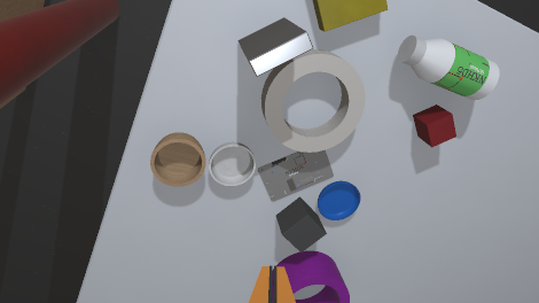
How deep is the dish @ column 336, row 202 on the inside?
About 0.009 meters.
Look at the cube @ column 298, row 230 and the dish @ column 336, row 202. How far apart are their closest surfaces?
About 0.006 meters.
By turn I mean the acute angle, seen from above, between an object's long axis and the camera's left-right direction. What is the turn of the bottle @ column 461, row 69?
About 22 degrees.
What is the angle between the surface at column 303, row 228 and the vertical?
About 89 degrees.
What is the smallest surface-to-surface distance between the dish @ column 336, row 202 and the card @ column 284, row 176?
About 0.006 meters.
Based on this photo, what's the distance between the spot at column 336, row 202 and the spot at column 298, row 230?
About 0.072 meters.
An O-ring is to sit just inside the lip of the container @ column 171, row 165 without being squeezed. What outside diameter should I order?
About 0.051 meters.
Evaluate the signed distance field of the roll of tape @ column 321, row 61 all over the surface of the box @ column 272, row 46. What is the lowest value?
About 0.024 meters.
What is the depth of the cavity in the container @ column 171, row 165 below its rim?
About 0.021 meters.
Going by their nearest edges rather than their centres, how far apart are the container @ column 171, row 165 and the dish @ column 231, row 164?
About 0.005 meters.
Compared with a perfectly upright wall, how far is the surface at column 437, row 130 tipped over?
About 90 degrees.
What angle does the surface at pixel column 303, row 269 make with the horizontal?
About 90 degrees.
